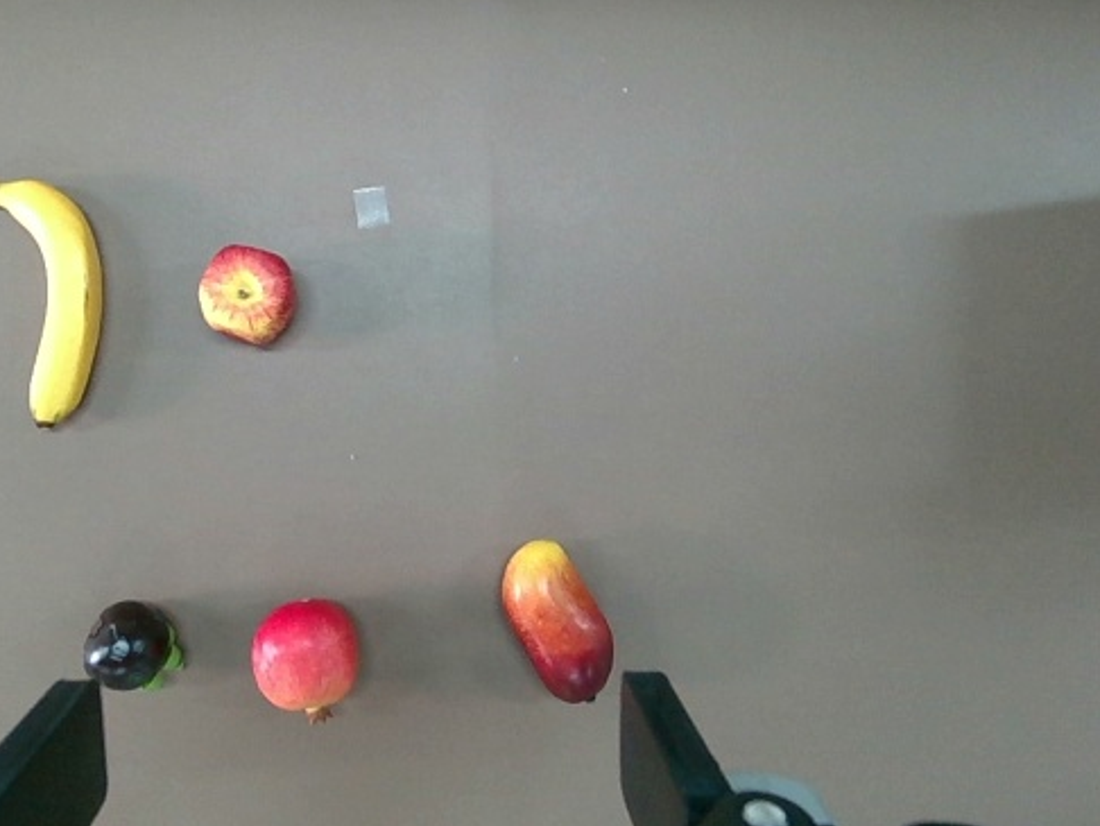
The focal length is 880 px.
1. For the mango to end up at the pomegranate, does it shift right or left?
left
2. Given the mango, is the apple left or right of it in the image?
left
3. To get the small dark fruit at pixel (130, 646) onto the apple, is the required image direction down or up?
up
4. Is the apple narrow enough to grasp if the fingers open to 10 cm?
yep
5. Versus the mango, is the small dark fruit at pixel (130, 646) further right or further left in the image?
left
6. Robot gripper fingers open to 2.7 cm: is the mango too wide to fit between them?
yep
7. relative to the apple, is the pomegranate down or up in the photo
down
